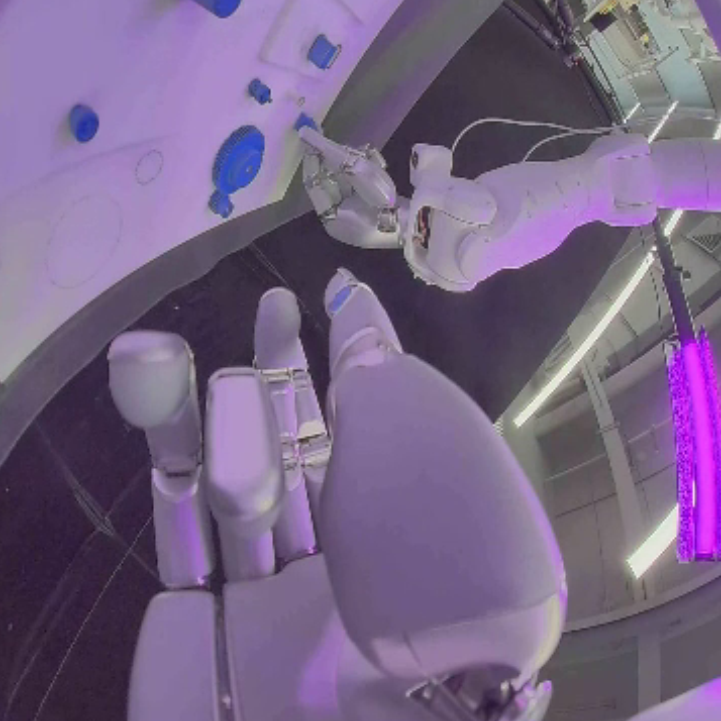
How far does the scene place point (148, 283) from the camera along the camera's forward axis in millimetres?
233

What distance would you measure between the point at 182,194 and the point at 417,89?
1.848 feet

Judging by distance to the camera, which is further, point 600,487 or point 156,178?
point 600,487

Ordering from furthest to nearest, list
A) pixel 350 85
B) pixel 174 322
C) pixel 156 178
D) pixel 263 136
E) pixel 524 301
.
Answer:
pixel 524 301 → pixel 174 322 → pixel 350 85 → pixel 263 136 → pixel 156 178

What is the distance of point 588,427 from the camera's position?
7.111 ft

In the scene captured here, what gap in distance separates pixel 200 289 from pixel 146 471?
1.491 ft

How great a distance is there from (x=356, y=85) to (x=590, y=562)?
323.6cm

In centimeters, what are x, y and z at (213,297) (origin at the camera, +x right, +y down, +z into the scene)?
(-46.7, -16.5, 78.9)

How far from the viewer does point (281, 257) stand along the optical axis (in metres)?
1.04

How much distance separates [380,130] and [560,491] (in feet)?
9.76

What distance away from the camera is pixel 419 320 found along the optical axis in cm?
112.9

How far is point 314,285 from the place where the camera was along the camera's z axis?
107.6 centimetres

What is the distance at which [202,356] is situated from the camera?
71.4 centimetres

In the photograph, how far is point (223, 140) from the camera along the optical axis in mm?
199

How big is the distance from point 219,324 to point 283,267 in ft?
1.22

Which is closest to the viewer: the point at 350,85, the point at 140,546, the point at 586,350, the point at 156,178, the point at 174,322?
the point at 156,178

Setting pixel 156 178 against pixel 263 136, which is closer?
pixel 156 178

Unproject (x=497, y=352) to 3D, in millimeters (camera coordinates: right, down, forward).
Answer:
(627, -37, 1152)

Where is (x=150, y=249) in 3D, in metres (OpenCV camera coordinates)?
(-0.195, -0.087, 0.203)

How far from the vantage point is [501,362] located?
1163mm

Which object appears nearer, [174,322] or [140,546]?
[140,546]

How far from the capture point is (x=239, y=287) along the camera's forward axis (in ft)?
2.91

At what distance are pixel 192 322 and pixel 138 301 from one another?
1.779 ft
